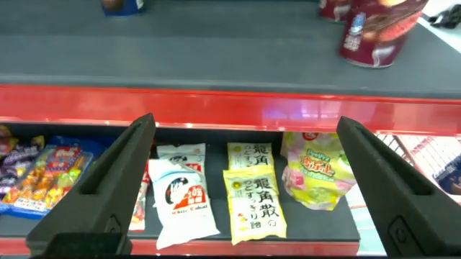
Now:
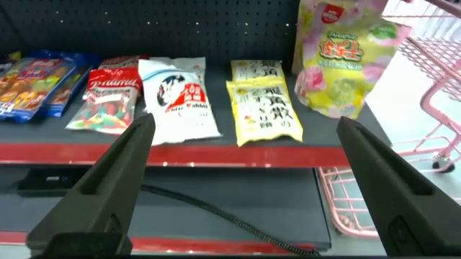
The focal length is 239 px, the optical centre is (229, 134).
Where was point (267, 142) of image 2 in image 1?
[256, 241]
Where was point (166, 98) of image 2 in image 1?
[173, 198]
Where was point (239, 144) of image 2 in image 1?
[233, 244]
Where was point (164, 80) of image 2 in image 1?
[171, 183]
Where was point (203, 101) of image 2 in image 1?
[204, 201]
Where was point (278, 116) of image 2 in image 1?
[266, 215]
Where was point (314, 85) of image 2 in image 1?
[297, 184]
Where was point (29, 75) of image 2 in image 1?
[54, 168]
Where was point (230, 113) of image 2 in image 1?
[227, 206]
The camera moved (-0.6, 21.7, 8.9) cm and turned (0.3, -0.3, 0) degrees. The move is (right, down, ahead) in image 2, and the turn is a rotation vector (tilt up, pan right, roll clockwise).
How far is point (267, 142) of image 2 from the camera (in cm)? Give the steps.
Match in image 1: (256, 241)
Lens distortion: small
Without the rotation = (256, 241) rotated by (-0.3, 0.3, 0) degrees = (257, 243)
Parallax in y = 243 - 142 = 101 px
Pixels from centre = 243 - 134 = 109 px
Depth = (focal length * move down - pixels from centre * move ahead) / parallax = (239 * 21.7 - 109 * 8.9) / 101 = (5186.3 - 970.1) / 101 = 4216.2 / 101 = 41.7 cm
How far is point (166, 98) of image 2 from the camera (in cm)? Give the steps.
Match in image 1: (173, 198)
Lens distortion: small
Without the rotation = (173, 198) rotated by (-0.3, 0.3, 0) degrees = (174, 199)
Parallax in y = 199 - 98 = 101 px
Pixels from centre = 199 - 134 = 65 px
Depth = (focal length * move down - pixels from centre * move ahead) / parallax = (239 * 21.7 - 65 * 8.9) / 101 = (5186.3 - 578.5) / 101 = 4607.8 / 101 = 45.6 cm
